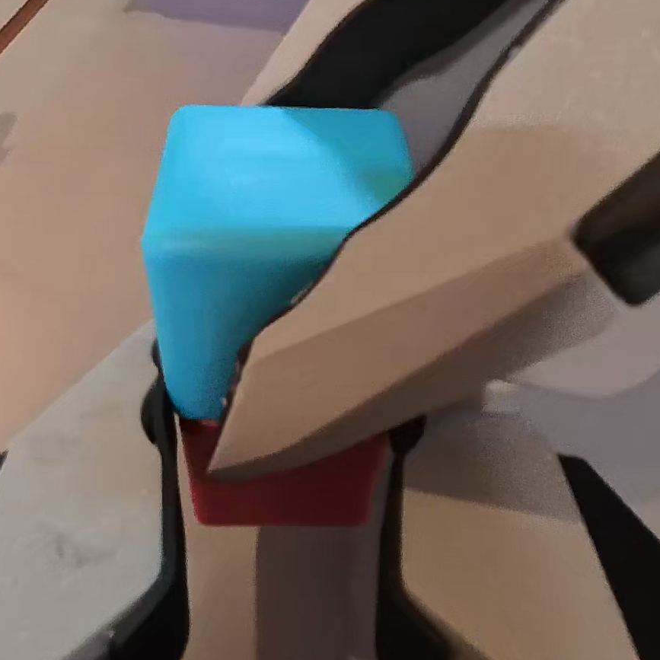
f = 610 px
From the lens, the surface at (420,473) is about 4 inches away.
From the viewpoint of this photo, the surface at (18,291) is 10 inches away.
The distance from the camera to the surface at (101,310) comes out to 9 inches.
The distance from the camera to the surface at (452,355) comes out to 3 inches.
The surface at (553,9) sits 3 inches from the camera.
In the real scene, the surface at (18,291) and the surface at (553,9) are separated by 10 inches, point to point.
In the real scene, the surface at (349,310) and the surface at (101,310) are separated by 7 inches, point to point.
The surface at (349,310) appears at a camera distance of 3 inches.
